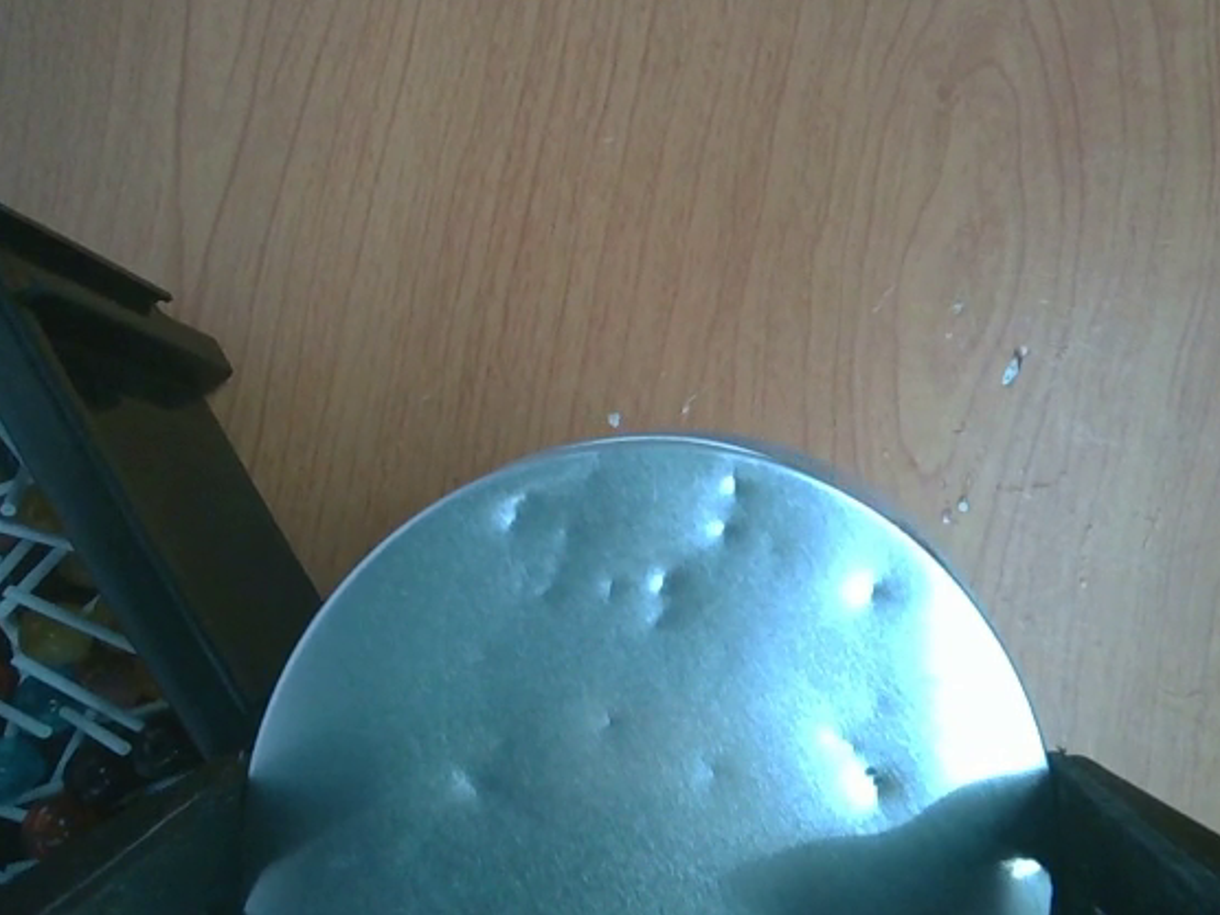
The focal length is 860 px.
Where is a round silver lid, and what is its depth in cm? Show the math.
Pixel: (654, 698)
Edge pixels: (260, 730), (1038, 730)
Apparent span = 1038 − 260 = 778 px
True span ≈ 7.8 cm
Depth = focal length × true span ÷ apparent span = 860 × 7.8 ÷ 778 = 8.6 cm
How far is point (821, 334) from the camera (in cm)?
20.3
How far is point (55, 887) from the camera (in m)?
0.064
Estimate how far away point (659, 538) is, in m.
0.087
